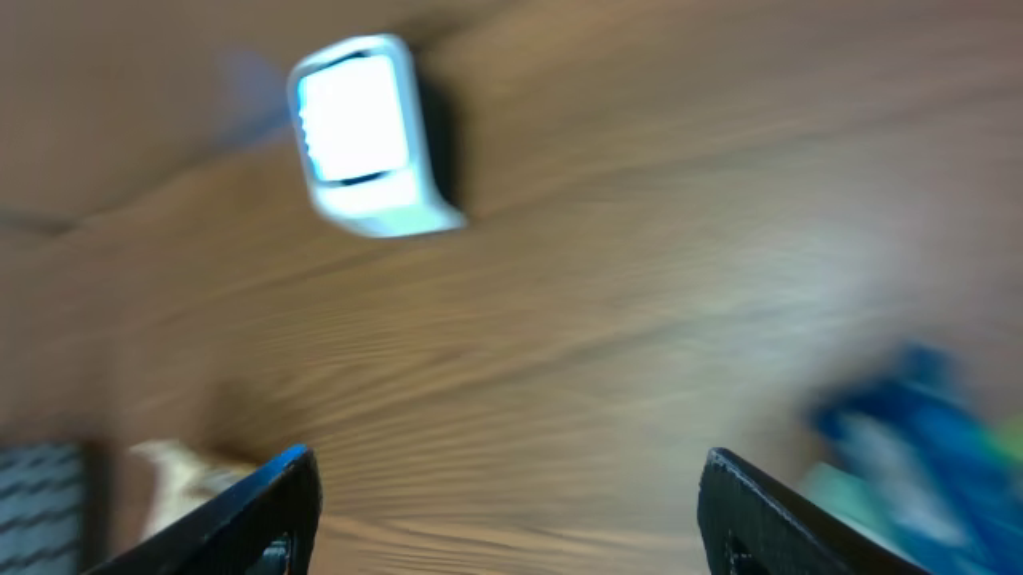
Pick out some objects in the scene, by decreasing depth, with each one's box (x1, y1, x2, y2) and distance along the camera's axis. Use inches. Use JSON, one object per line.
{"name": "white device with screen", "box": [289, 35, 465, 236], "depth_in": 13.9}
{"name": "blue plastic package", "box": [814, 347, 1023, 575], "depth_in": 9.1}

